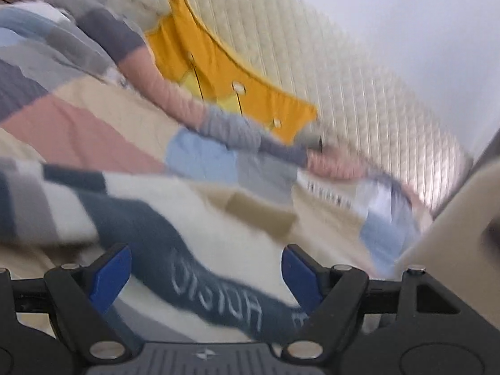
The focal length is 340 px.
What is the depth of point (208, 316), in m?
0.32
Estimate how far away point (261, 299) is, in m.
0.39
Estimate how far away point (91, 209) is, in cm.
28.3
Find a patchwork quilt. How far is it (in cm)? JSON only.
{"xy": [2, 142], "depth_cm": 35.4}
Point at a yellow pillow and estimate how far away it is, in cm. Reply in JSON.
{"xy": [191, 58], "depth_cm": 98.9}
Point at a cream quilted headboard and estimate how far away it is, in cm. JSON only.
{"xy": [368, 110], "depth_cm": 124.2}
